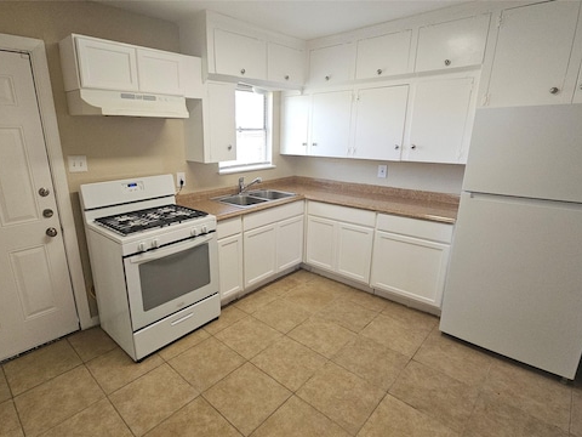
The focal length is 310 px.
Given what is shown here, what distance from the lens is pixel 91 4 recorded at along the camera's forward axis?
6.73ft

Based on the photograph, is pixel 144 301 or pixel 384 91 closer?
pixel 144 301

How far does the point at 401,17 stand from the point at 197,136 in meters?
1.97

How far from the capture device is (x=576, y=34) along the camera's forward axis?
7.02 feet

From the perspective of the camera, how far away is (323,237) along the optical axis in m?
3.26

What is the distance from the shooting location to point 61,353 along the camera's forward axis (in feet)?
6.81

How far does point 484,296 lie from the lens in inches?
90.1

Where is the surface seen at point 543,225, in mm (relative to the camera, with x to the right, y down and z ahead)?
(1463, 40, 2021)

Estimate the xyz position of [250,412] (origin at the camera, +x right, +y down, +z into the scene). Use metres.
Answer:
(-0.24, 1.09, 1.75)

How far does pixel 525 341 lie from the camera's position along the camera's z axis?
2207 mm

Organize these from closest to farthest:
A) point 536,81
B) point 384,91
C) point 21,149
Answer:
point 21,149 → point 536,81 → point 384,91

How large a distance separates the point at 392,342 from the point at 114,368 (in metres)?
1.98

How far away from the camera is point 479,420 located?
6.00 ft

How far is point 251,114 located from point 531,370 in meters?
3.21

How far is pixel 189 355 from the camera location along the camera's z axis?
2154 mm

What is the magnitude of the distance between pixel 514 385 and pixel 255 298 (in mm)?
1946

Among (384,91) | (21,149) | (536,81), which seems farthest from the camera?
(384,91)

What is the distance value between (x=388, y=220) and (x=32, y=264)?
277 centimetres

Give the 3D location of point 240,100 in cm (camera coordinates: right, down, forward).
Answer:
(-57, -129, 337)

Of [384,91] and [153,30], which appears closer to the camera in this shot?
[153,30]

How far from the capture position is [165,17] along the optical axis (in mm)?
2427

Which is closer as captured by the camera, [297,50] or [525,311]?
[525,311]

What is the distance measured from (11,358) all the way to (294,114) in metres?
3.33
